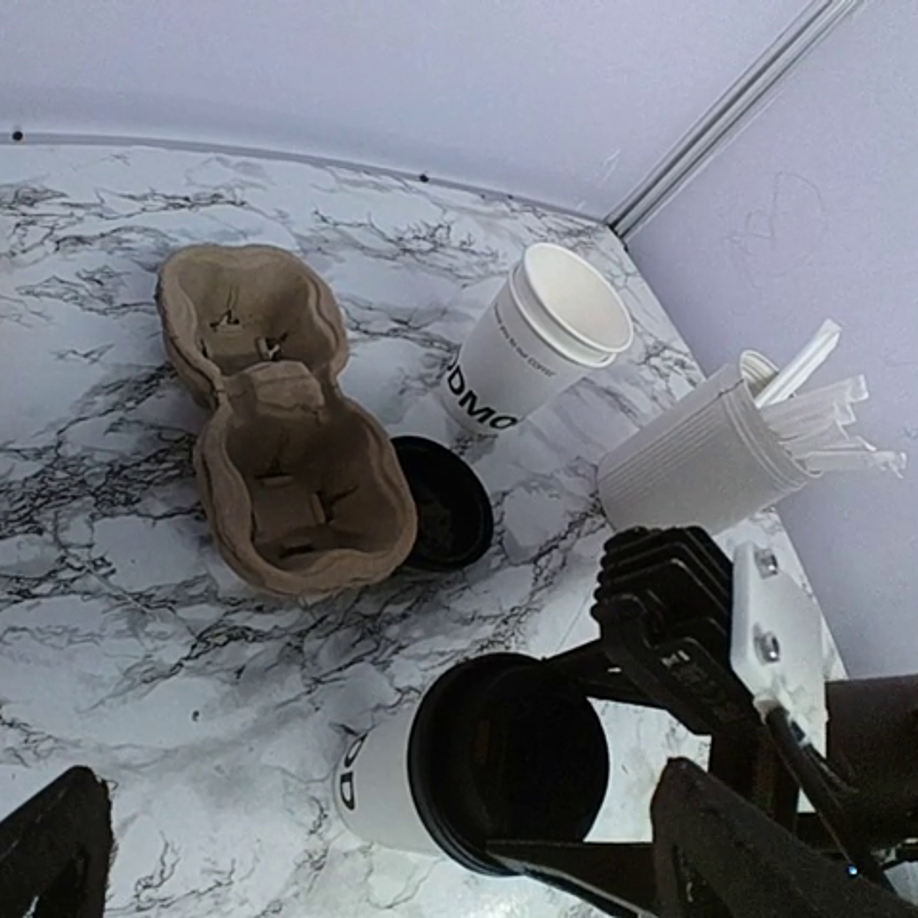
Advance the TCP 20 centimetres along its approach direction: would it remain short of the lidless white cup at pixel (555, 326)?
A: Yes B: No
A: Yes
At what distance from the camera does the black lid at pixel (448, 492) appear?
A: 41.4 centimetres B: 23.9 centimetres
A: 41.4 centimetres
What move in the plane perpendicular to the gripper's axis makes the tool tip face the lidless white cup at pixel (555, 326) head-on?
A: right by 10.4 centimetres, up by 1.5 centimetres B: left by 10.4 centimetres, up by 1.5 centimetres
A: right by 10.4 centimetres, up by 1.5 centimetres
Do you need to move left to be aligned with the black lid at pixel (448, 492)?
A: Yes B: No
B: No
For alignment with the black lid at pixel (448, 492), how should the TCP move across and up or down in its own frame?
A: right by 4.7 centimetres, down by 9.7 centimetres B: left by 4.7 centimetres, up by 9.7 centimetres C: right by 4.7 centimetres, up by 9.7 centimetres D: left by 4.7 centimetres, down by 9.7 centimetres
A: right by 4.7 centimetres, down by 9.7 centimetres
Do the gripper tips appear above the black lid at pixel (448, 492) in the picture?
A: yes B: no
B: no
